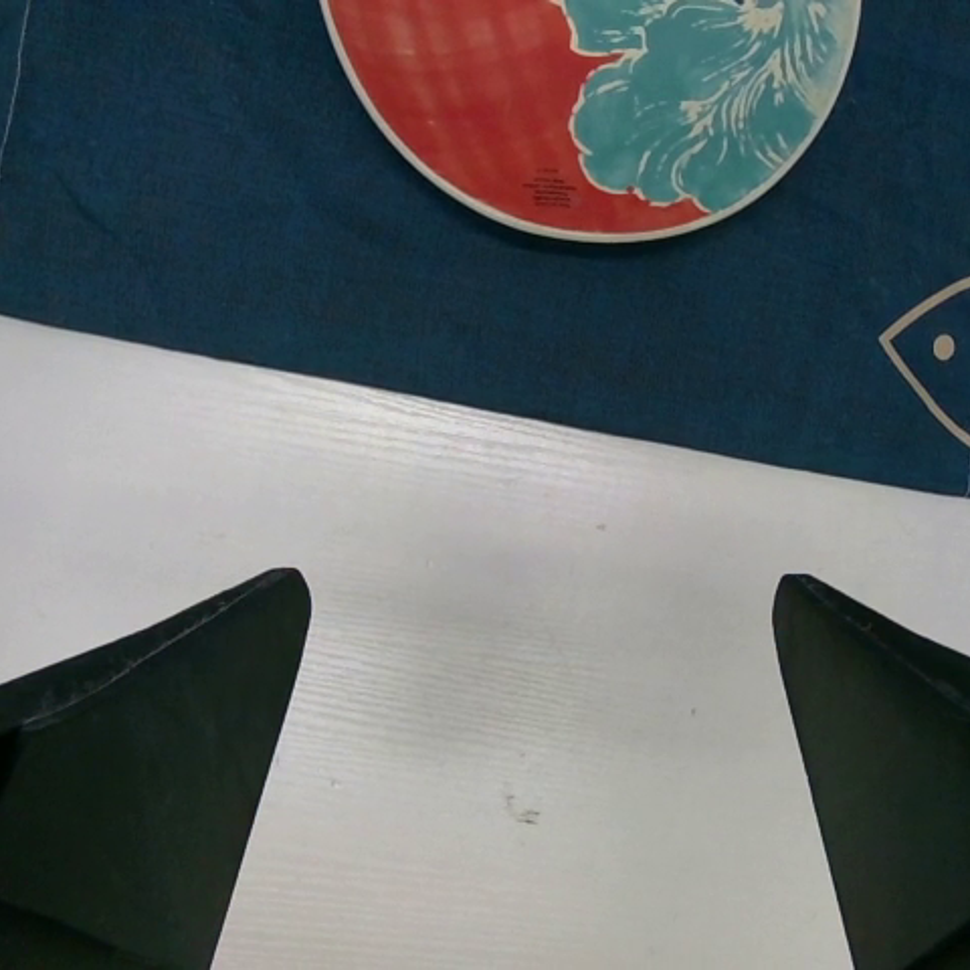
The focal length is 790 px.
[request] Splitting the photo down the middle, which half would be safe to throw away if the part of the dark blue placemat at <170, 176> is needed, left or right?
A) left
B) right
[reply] B) right
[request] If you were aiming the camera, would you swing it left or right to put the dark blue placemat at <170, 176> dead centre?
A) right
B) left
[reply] B) left
